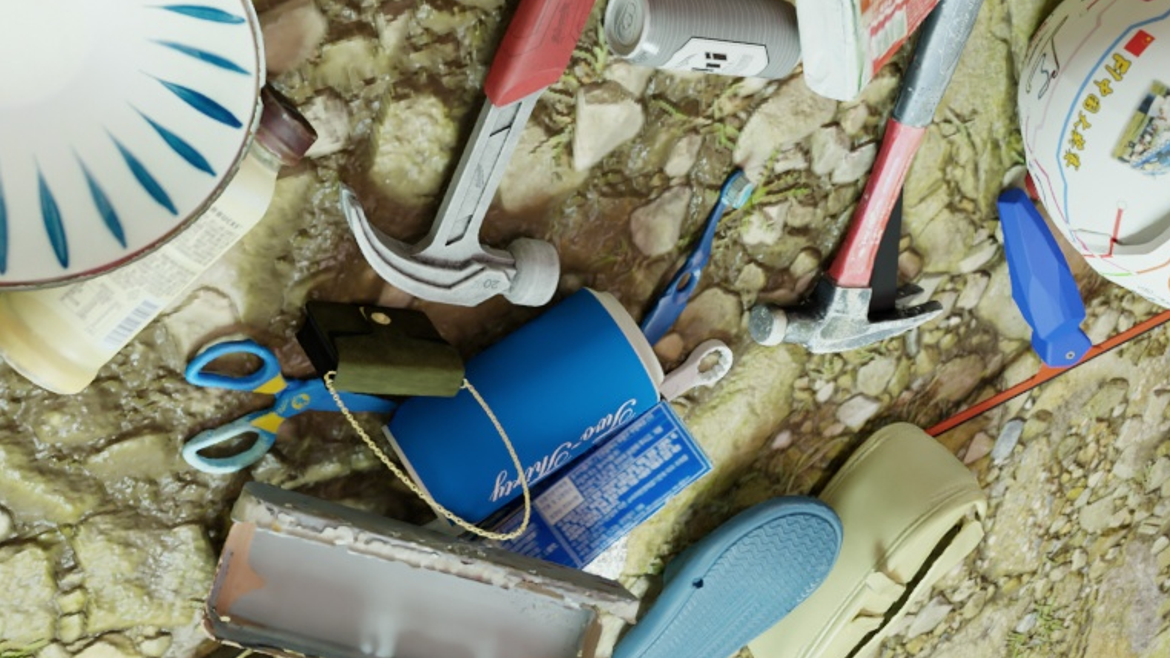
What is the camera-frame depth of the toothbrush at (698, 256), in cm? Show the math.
Edges: (746, 174), (647, 341)
True size across the view ≈ 11.7 cm
Size in the image = √((746 - 647)² + (341 - 174)²) = 194 px
Focal length ≈ 1410 px
Depth = focal length × true size / size in the image = 1410 × 11.7 / 194 = 85.0 cm
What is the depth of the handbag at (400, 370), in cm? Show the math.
Edges: (334, 302), (518, 536)
True size across the view ≈ 14.6 cm
Size in the image = √((518 - 334)² + (536 - 302)²) = 298 px
Depth = focal length × true size / size in the image = 1410 × 14.6 / 298 = 69.1 cm
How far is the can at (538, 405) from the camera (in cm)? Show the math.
Edges: (414, 474), (638, 325)
True size across the view ≈ 15.2 cm
Size in the image = √((638 - 414)² + (474 - 325)²) = 269 px
Depth = focal length × true size / size in the image = 1410 × 15.2 / 269 = 79.7 cm
